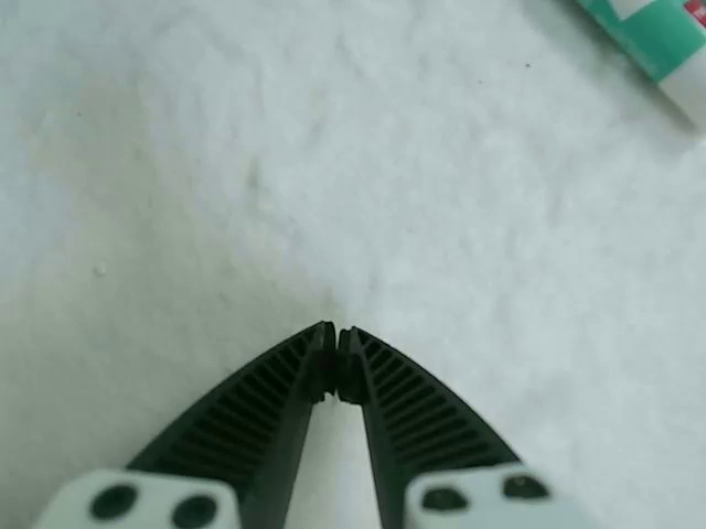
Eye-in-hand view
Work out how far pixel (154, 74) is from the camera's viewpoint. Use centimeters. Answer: Roughly 14.9 cm.
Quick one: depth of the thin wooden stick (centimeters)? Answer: Can't see any thin wooden stick.
